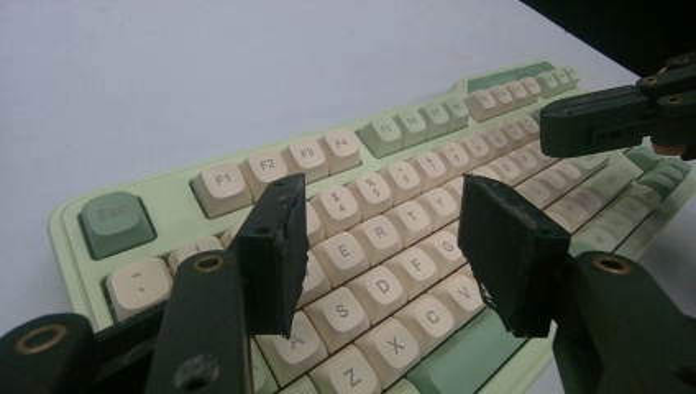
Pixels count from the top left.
Prompt: Could you estimate how far the spot at pixel (273, 210) is from the camera? I need it in inches. Reply in plain English.
Response: The distance between the lens and the spot at pixel (273, 210) is 3.3 inches.

Prompt: How far away does the spot at pixel (27, 99) sit from the point where this was shot? I need it in inches. Reply in plain English.
Response: From where the picture was taken, the spot at pixel (27, 99) is about 7.4 inches away.

Prompt: Tell me if the spot at pixel (119, 132) is farther away than the spot at pixel (473, 58). (yes/no)
Response: no

Prompt: Is the spot at pixel (448, 265) out past 12 inches from the camera? (yes/no)
Response: no

Prompt: Estimate the camera's range to the spot at pixel (440, 212). I need it in inches. Reply in plain English.
Response: The camera's distance to the spot at pixel (440, 212) comes out to 6.4 inches.

Prompt: For this image, determine the depth of the spot at pixel (186, 171). I need it in inches. Reply in plain English.
Response: The spot at pixel (186, 171) appears at a camera distance of 5.6 inches.

